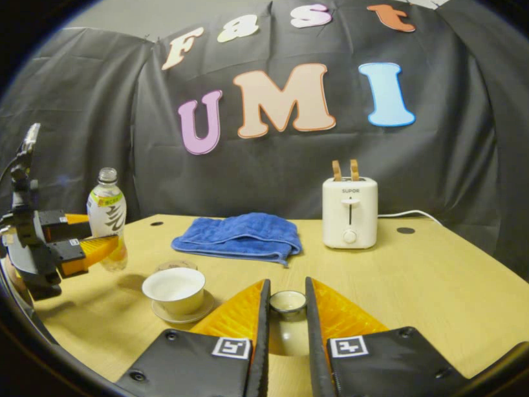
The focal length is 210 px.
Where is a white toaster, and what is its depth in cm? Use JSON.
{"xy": [350, 195], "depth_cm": 39.6}
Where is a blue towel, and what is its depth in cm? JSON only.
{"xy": [255, 236], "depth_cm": 44.5}
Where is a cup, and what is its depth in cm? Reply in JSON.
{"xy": [172, 286], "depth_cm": 23.5}
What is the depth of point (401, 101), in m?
0.523
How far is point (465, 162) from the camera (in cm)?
46.9
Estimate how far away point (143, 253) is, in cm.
42.3
